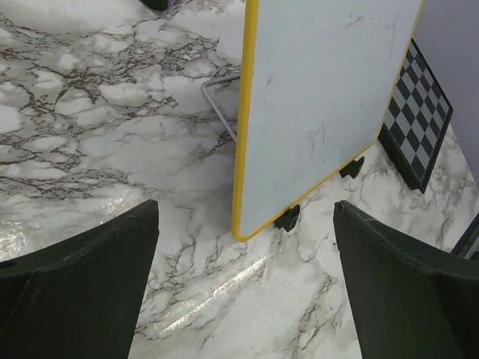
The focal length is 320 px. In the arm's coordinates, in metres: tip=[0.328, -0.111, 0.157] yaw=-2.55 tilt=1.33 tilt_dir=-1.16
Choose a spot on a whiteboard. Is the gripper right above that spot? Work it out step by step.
Whiteboard: at (322, 93)
Where the gripper would land: (150, 246)
Offset right in the image ≈ 0.095 m
Offset up in the image ≈ 0.124 m
Image right, in the arm's axes = (cos(yaw), sin(yaw)) = (cos(-2.55), sin(-2.55)) = (-0.830, -0.558)
Image up, in the arm's axes = (-sin(yaw), cos(yaw)) = (0.558, -0.830)
Move = offset right × image right + offset up × image up = 0.095 × (-0.830, -0.558) + 0.124 × (0.558, -0.830) = (-0.010, -0.156) m
Target = tip + move = (0.328, -0.111) + (-0.010, -0.156) = (0.318, -0.267) m
Distance to move = √((-0.010)² + (-0.156)²) = 0.156 m
Lined up (within 0.02 m)? 0.156 ≥ 0.02, so no
